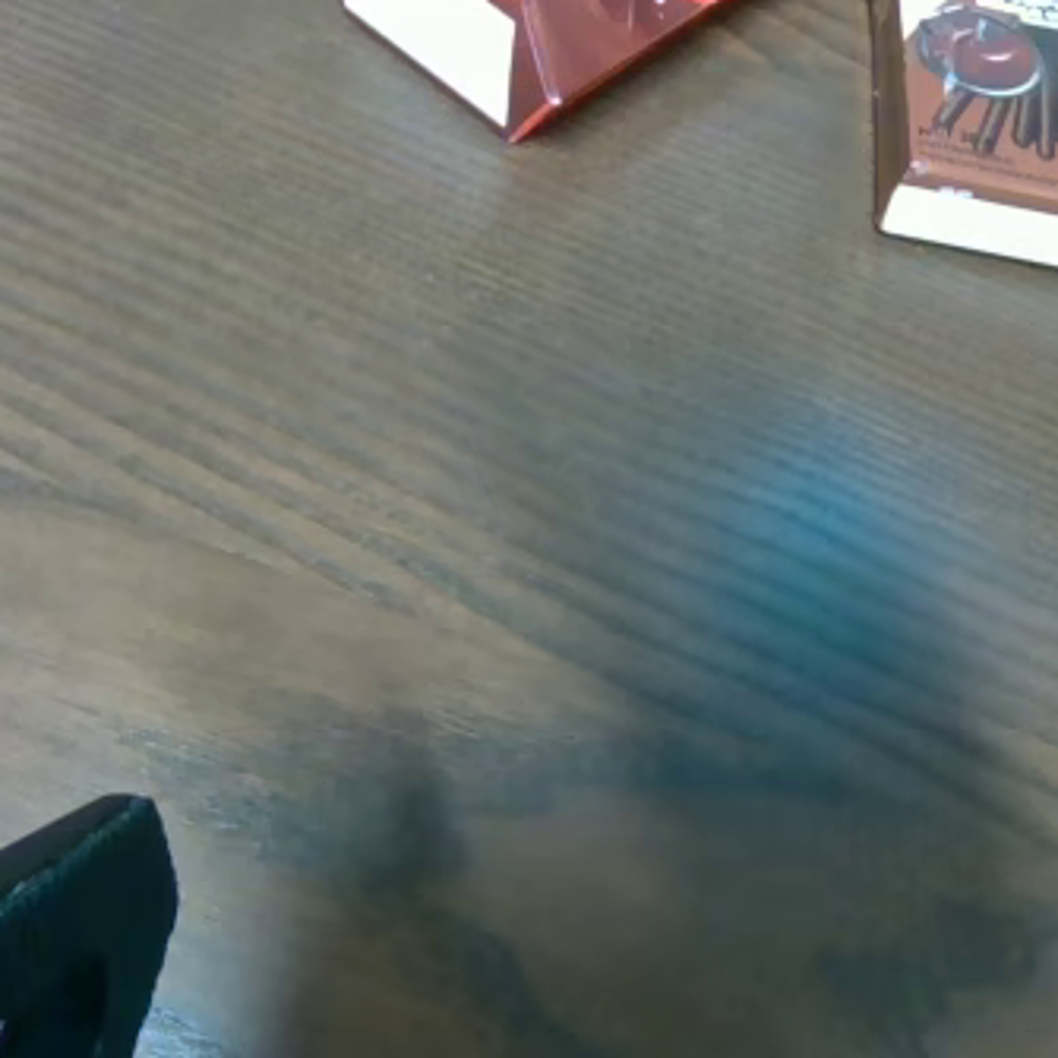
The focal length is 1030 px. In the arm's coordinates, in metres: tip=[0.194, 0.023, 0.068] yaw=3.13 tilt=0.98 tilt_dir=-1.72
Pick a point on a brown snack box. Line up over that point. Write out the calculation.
Brown snack box: at (1037, 168)
Spot straight below the gripper: (523, 940)
Offset right in the image ≈ 0.107 m
Offset up in the image ≈ 0.166 m
Image right, in the arm's axes = (cos(yaw), sin(yaw)) = (cos(3.13), sin(3.13)) = (-1.000, 0.012)
Image up, in the arm's axes = (-sin(yaw), cos(yaw)) = (-0.012, -1.000)
Move = offset right · image right + offset up · image up = 0.107 · (-1.000, 0.012) + 0.166 · (-0.012, -1.000) = (-0.109, -0.165) m
Target = tip + move = (0.194, 0.023) + (-0.109, -0.165) = (0.085, -0.142) m
Distance to move = √((-0.109)² + (-0.165)²) = 0.198 m
Already lined up (within 0.02 m)? 0.198 ≥ 0.02, so no
